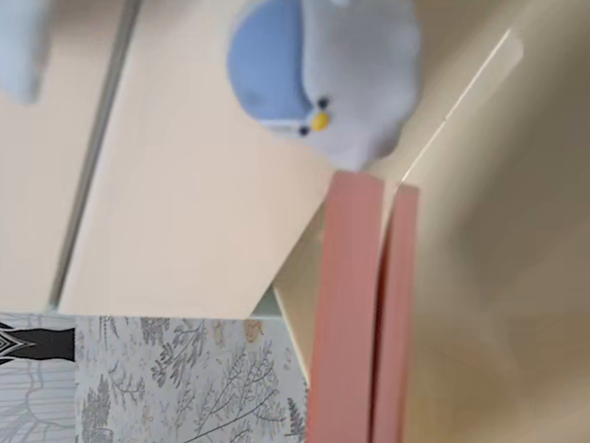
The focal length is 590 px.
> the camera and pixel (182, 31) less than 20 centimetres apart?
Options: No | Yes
Yes
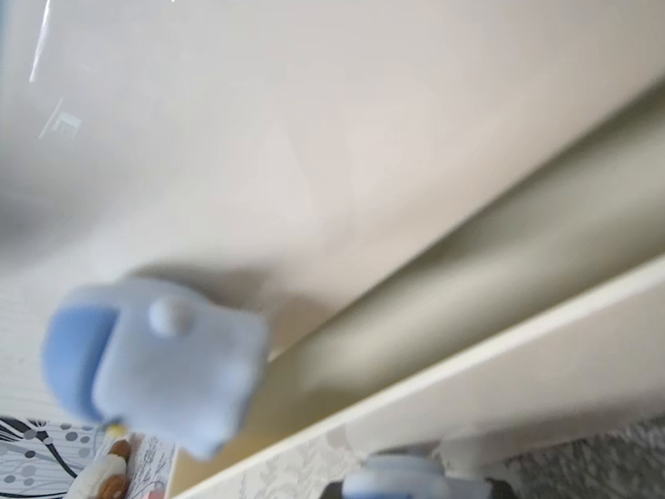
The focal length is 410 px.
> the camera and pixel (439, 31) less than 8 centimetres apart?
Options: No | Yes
Yes
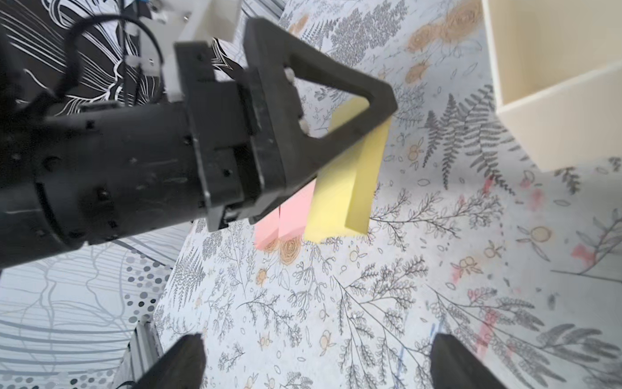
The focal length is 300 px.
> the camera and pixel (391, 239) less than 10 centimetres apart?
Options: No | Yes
No
